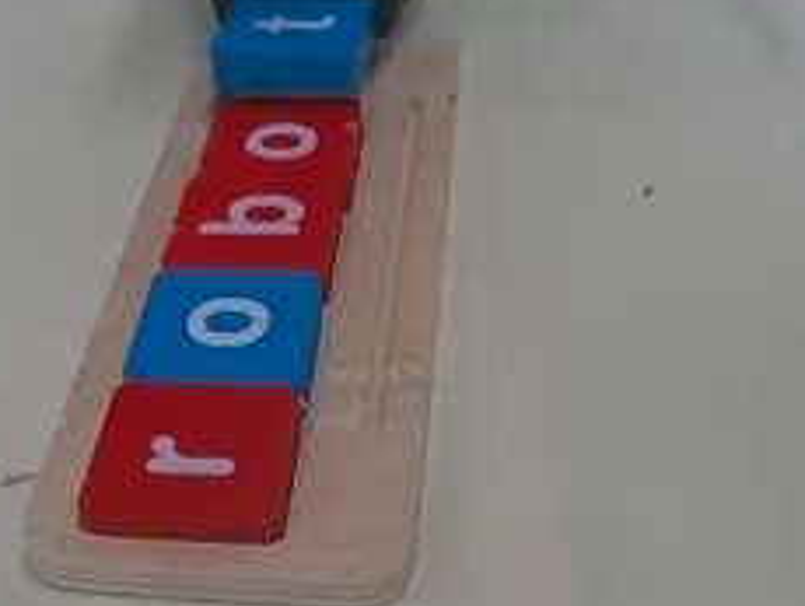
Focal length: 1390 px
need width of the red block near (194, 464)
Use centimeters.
Roughly 3 cm
